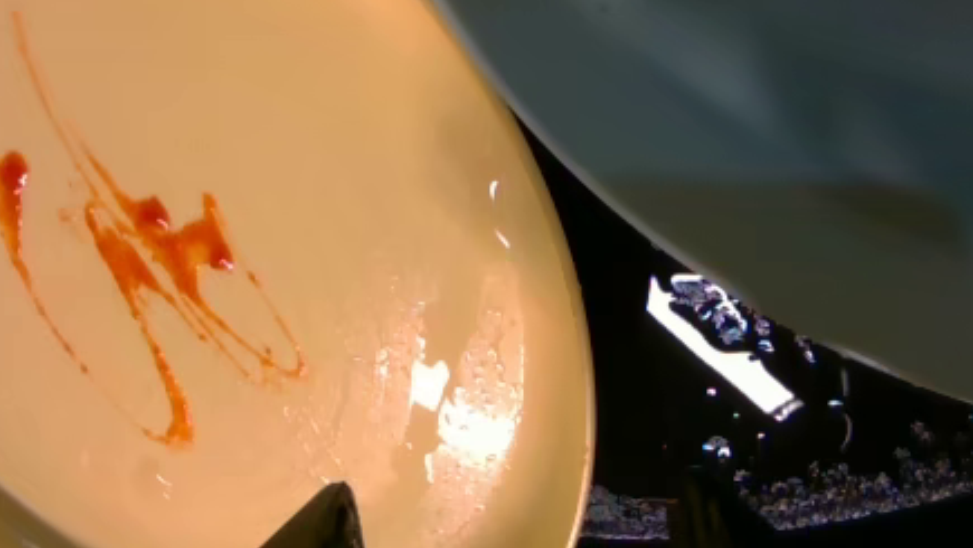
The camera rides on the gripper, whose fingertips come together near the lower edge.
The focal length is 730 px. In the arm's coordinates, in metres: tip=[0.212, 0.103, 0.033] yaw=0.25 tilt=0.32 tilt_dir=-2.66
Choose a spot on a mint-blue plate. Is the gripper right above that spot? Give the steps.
Mint-blue plate: at (864, 92)
Going straight down, the gripper lands at: (549, 411)
Error right in the image ~ 0.037 m
Error up in the image ~ 0.051 m
Image right, in the arm's axes = (cos(yaw), sin(yaw)) = (cos(0.25), sin(0.25)) = (0.969, 0.247)
Image up, in the arm's axes = (-sin(yaw), cos(yaw)) = (-0.247, 0.969)
Move = error right * image right + error up * image up = 0.037 * (0.969, 0.247) + 0.051 * (-0.247, 0.969) = (0.023, 0.059) m
Target = tip + move = (0.212, 0.103) + (0.023, 0.059) = (0.235, 0.162) m
Length of the move = sqrt(0.023**2 + 0.059**2) = 0.063 m
Lined up (within 0.02 m)? 0.063 >= 0.02, so no
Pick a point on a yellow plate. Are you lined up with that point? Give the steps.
Yellow plate: at (128, 249)
Going straight down, the gripper lands at: (549, 411)
Error right in the image ~ -0.086 m
Error up in the image ~ 0.013 m
Image right, in the arm's axes = (cos(yaw), sin(yaw)) = (cos(0.25), sin(0.25)) = (0.969, 0.247)
Image up, in the arm's axes = (-sin(yaw), cos(yaw)) = (-0.247, 0.969)
Move = error right * image right + error up * image up = -0.086 * (0.969, 0.247) + 0.013 * (-0.247, 0.969) = (-0.087, -0.009) m
Target = tip + move = (0.212, 0.103) + (-0.087, -0.009) = (0.125, 0.094) m
Length of the move = sqrt((-0.087)**2 + (-0.009)**2) = 0.087 m
Lined up (within 0.02 m)? 0.087 >= 0.02, so no
